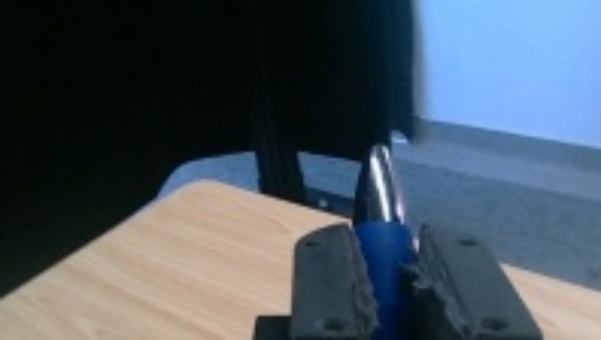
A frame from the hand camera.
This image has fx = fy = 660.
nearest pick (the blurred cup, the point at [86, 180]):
not in this picture
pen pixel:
[383, 289]
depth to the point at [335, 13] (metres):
1.5
